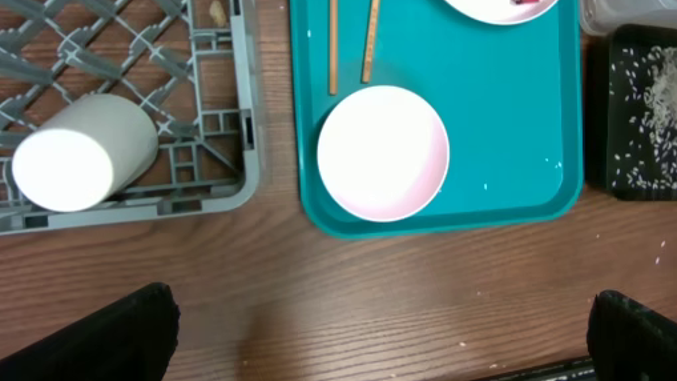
After mirroring the image top-to-bottom, on which side of the gripper, right or left, would the white cup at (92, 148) sit?
Options: right | left
left
Does the white cup fall inside the right half of the frame?
Options: no | yes
no
